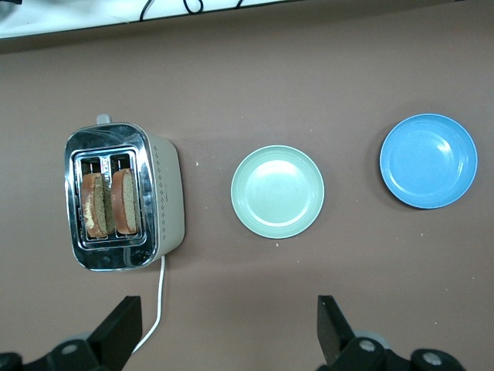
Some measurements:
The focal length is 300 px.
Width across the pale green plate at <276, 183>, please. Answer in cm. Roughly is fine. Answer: 20cm.
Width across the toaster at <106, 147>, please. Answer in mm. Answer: 216mm.
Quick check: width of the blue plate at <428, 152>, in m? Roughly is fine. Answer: 0.19m.
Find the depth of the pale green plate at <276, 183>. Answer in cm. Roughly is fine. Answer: 65cm.
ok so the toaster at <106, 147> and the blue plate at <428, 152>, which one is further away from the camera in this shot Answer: The blue plate.
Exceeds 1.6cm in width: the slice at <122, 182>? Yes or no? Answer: Yes.
